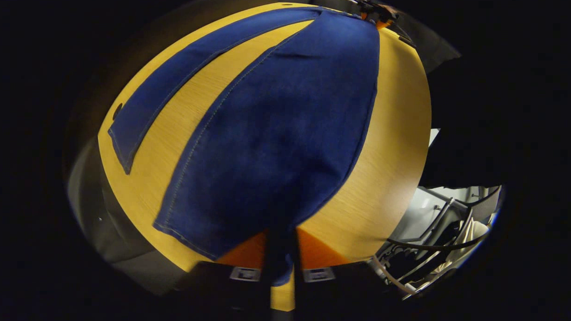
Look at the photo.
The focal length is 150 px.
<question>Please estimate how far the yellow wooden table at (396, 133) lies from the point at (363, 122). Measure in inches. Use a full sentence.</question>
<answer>The point at (363, 122) lies at a distance from the yellow wooden table at (396, 133) of about 2.3 inches.</answer>
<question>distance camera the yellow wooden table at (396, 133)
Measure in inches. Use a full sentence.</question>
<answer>The yellow wooden table at (396, 133) appears at a camera distance of 6.1 inches.</answer>
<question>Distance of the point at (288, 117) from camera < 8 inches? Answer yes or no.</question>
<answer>Yes</answer>
